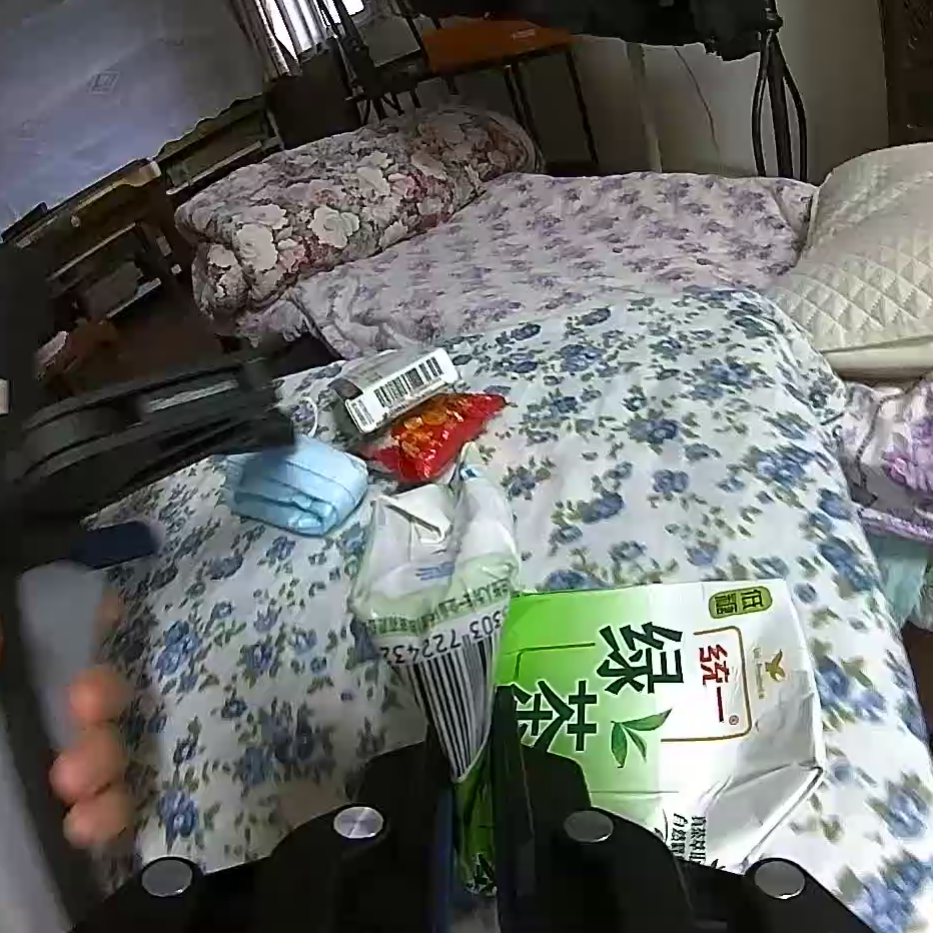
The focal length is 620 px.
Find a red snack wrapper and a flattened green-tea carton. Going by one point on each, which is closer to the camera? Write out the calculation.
Red snack wrapper: pixel (436, 434), depth ≈ 25.2 cm
Flattened green-tea carton: pixel (660, 720), depth ≈ 13.0 cm
Compare the depths: 13.0 < 25.2
Closer: flattened green-tea carton
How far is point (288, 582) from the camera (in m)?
0.246
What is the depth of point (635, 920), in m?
0.061
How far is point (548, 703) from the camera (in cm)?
12.8
